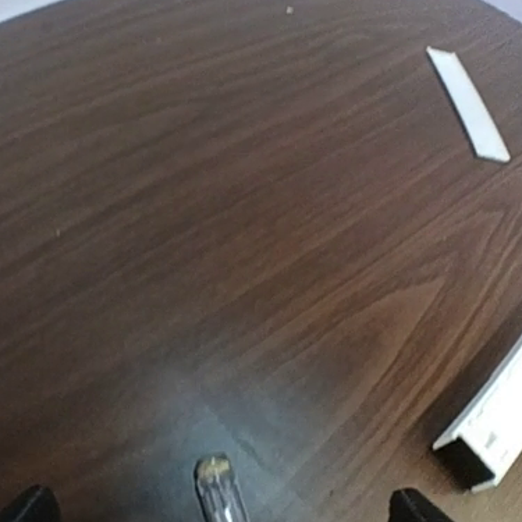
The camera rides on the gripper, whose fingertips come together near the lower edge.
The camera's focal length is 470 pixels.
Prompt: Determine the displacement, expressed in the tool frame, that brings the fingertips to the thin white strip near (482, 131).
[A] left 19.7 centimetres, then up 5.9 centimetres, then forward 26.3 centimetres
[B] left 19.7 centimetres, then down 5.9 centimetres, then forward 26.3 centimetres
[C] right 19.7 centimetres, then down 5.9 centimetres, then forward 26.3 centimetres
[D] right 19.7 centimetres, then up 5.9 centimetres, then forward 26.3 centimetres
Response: [D]

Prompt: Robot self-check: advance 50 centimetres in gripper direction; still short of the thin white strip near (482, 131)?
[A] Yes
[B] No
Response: [B]

